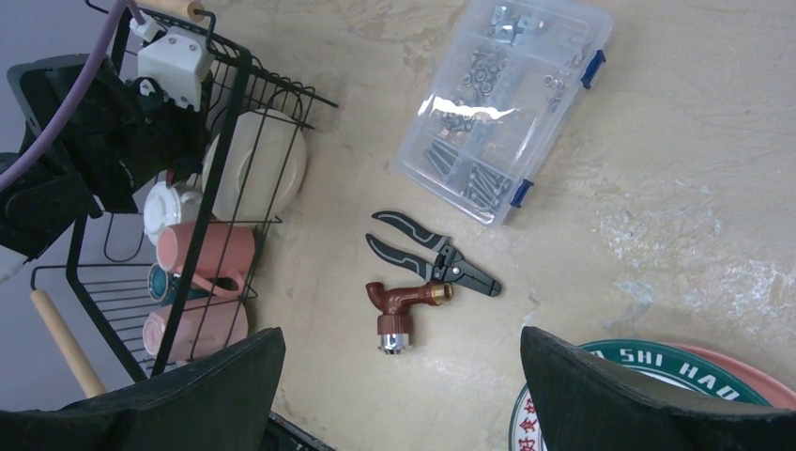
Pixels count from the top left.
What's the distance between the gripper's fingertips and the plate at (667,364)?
0.253 metres away.
